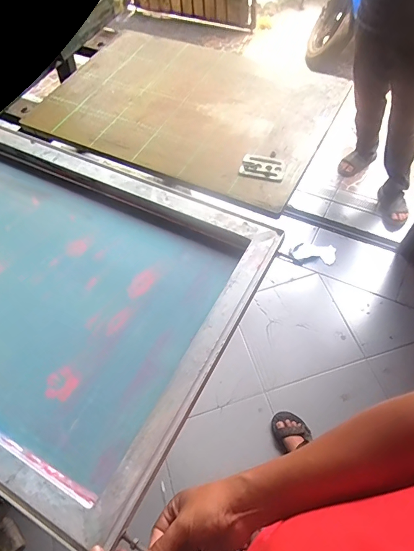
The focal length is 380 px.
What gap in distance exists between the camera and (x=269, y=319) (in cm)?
154.7

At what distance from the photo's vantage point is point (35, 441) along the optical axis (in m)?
0.474

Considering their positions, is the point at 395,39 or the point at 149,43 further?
the point at 395,39

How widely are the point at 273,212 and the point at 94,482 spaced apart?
468 mm

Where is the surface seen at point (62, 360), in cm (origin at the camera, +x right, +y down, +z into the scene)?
(-19.9, 11.7, 52.7)

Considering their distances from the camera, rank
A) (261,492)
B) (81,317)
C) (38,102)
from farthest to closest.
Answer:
(38,102)
(81,317)
(261,492)

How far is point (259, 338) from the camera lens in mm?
1499

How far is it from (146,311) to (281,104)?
52.2 centimetres

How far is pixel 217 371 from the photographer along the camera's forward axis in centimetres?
142.3

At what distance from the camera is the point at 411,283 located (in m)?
1.618

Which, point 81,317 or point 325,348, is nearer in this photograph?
point 81,317

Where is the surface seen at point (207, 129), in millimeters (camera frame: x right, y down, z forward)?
(2, -291, 757)

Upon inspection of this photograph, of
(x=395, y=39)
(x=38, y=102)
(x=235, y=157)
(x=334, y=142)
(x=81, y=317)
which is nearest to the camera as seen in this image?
(x=81, y=317)

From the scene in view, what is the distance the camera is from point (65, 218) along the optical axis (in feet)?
2.149

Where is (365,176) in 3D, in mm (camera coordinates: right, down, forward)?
(784, -493, 1890)

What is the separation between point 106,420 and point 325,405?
3.528ft

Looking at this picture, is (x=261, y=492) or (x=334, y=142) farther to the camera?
(x=334, y=142)

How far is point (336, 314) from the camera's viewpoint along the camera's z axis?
1571mm

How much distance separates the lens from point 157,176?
0.700 meters

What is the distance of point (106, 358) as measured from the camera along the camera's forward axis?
20.69 inches

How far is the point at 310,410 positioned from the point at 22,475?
1131 millimetres

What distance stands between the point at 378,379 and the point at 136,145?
1178mm

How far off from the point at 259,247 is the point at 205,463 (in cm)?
101.2
